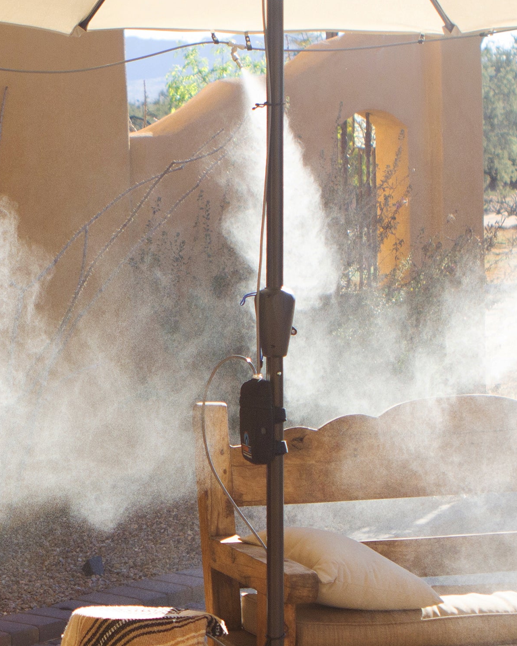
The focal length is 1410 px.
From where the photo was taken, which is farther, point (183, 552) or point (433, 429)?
point (183, 552)

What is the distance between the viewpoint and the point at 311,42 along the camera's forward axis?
596 inches

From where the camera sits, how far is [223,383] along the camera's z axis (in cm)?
738

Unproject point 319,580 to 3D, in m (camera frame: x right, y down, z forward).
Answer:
(0.13, 0.56, 3.06)

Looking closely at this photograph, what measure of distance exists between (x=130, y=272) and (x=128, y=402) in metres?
0.68

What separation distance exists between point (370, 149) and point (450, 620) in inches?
267

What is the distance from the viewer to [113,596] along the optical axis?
533 cm

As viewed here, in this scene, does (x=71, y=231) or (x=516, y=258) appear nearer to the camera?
(x=71, y=231)

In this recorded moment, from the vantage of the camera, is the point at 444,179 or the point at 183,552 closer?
the point at 183,552

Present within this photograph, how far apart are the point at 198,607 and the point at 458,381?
12.2ft

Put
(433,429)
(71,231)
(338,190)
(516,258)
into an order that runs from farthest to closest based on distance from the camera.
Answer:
(516,258)
(338,190)
(71,231)
(433,429)

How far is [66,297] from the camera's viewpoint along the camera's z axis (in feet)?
23.3

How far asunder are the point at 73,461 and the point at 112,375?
54cm

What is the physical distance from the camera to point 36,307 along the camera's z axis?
692 cm

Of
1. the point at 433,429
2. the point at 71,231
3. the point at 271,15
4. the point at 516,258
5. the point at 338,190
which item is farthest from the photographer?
the point at 516,258

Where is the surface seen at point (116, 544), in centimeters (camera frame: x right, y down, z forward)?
(-63, 99, 627)

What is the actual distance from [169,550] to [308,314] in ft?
7.30

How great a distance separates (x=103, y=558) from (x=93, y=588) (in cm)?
44

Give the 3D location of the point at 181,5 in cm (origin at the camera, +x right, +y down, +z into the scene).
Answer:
(-21, -89, 402)

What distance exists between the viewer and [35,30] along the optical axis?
702cm

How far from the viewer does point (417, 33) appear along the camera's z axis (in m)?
4.15

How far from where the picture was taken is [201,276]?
7.70 meters

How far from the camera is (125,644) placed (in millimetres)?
3111
